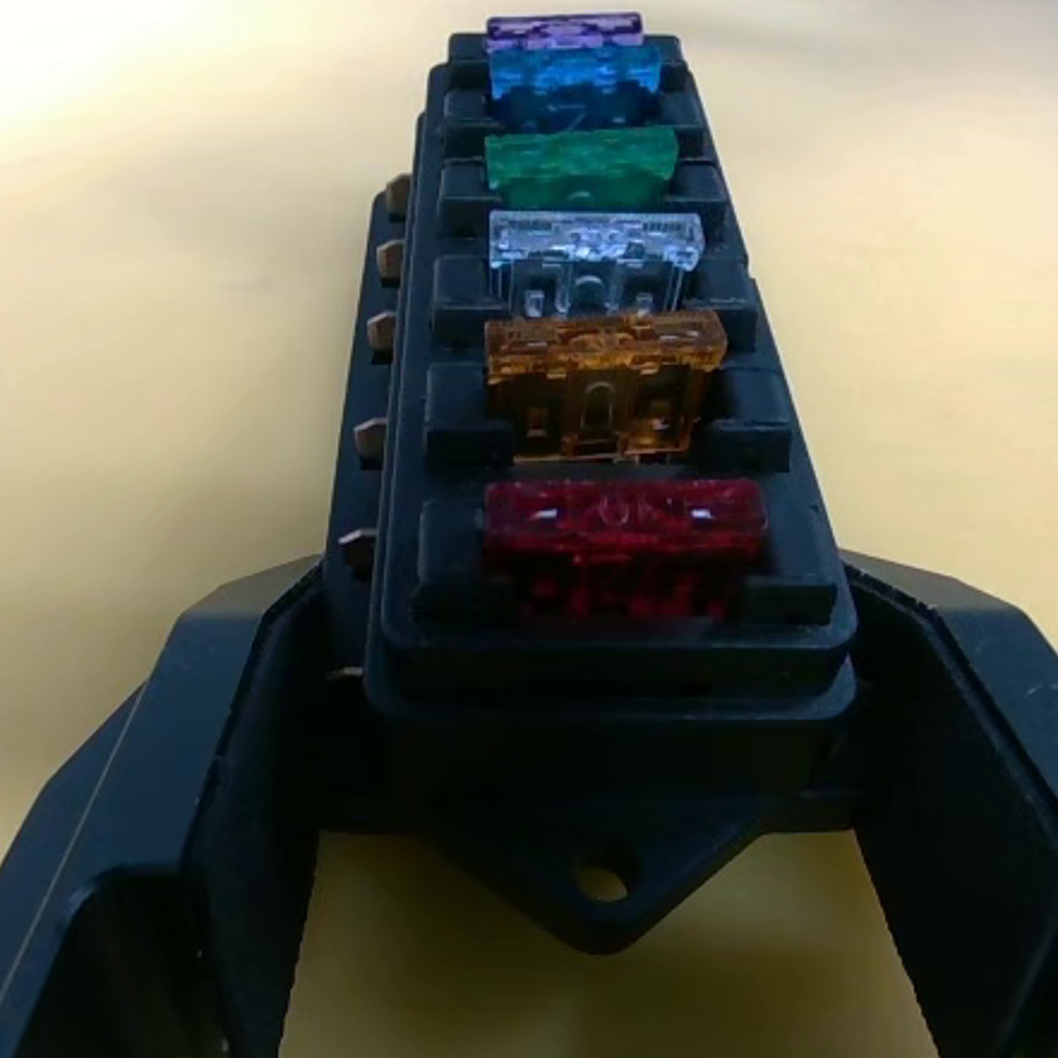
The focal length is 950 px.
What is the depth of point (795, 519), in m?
0.075
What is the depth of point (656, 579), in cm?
6.9
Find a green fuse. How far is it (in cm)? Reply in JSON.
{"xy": [612, 166], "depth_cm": 11.3}
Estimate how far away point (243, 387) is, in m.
0.131
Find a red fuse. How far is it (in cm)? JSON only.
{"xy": [586, 545], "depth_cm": 6.7}
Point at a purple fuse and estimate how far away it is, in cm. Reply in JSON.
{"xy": [564, 29], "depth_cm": 13.3}
